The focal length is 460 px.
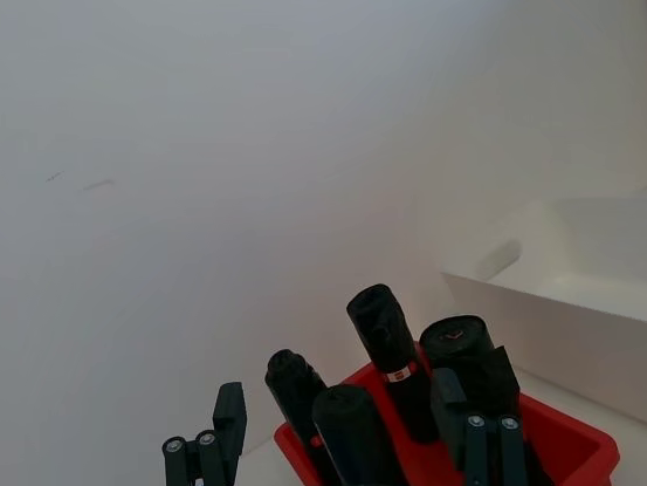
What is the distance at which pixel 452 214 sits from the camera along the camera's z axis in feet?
2.033

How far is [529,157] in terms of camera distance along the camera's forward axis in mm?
658

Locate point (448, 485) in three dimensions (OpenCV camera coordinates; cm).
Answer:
(10.9, 21.1, 40.2)

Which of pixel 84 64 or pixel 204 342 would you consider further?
pixel 204 342

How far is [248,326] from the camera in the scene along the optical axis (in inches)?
20.75

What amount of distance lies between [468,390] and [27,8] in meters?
0.492

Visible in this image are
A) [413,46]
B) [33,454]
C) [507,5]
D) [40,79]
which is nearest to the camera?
[40,79]

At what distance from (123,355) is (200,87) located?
29.1cm

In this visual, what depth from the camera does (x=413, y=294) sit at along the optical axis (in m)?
0.611

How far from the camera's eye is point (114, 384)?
47.6cm

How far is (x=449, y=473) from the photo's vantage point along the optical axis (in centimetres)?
41.1

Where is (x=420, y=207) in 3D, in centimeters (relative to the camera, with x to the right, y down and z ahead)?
(12.6, -4.5, 59.9)

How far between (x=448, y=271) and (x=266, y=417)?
27.8 cm

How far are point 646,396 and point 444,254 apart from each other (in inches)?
11.78

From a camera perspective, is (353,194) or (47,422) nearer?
(47,422)

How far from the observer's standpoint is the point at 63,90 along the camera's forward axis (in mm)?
434

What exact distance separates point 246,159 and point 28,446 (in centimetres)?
36.3

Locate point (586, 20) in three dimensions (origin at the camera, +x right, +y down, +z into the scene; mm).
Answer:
(384, -324, 667)

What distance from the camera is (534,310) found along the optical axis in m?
0.411

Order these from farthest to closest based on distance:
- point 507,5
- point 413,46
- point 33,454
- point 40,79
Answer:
point 507,5 > point 413,46 > point 33,454 > point 40,79

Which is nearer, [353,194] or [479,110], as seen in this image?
[353,194]

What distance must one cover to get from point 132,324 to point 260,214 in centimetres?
17.8

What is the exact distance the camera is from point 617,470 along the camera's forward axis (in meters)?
0.354
